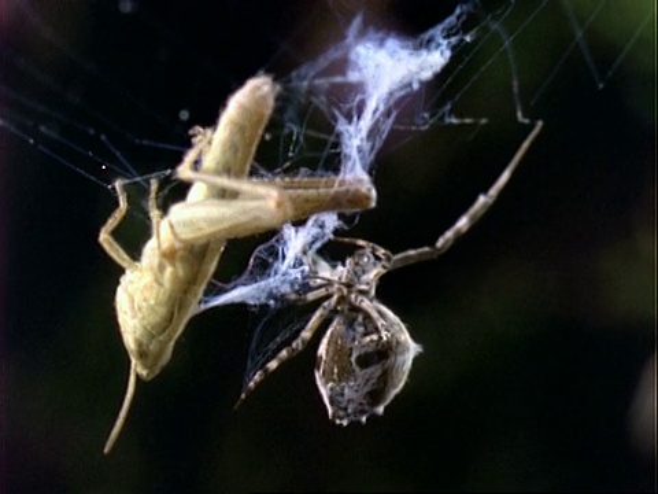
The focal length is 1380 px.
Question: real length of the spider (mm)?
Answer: 47

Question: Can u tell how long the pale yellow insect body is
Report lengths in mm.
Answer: 39

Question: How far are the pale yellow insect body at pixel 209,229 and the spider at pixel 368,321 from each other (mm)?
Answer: 33

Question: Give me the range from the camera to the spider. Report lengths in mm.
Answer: 158

